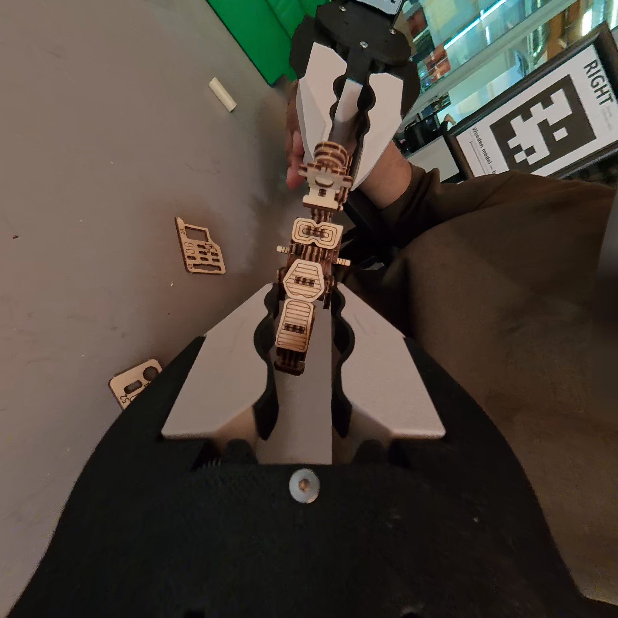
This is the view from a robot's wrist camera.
Could you estimate how far the spot at 103,323 is from the camera (m)? Roughly 0.122 m from the viewpoint.
Could you estimate how far the small wooden motorcycle-like model @ 309,264 is from the camera (m)? Roughly 0.118 m from the viewpoint.
Could you estimate how far the white cylinder @ 222,94 is from the camera (m)? Roughly 0.235 m from the viewpoint.
Could you estimate how far the grey table @ 83,167 is from the camera (m)? Roughly 0.135 m from the viewpoint.
